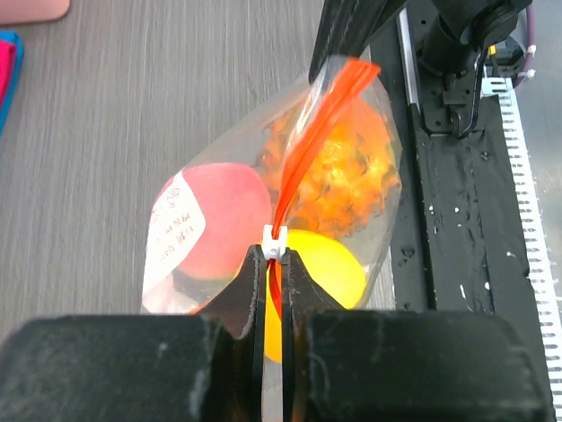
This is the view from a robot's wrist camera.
The camera sees point (219, 52) at a depth of 44.6 cm.
The 3D distance between point (219, 52) and point (56, 374) comes to 47.1 cm.
The real-world distance between point (474, 191) and point (421, 111) is approximately 11.1 cm.
Point (56, 374) lies at roughly 3.0 cm from the camera.
The camera depth at point (421, 111) is 41.4 cm.
The Euclidean distance from point (525, 31) to point (369, 57) measures 20.4 cm.
Point (369, 57) is at a depth of 43.8 cm.
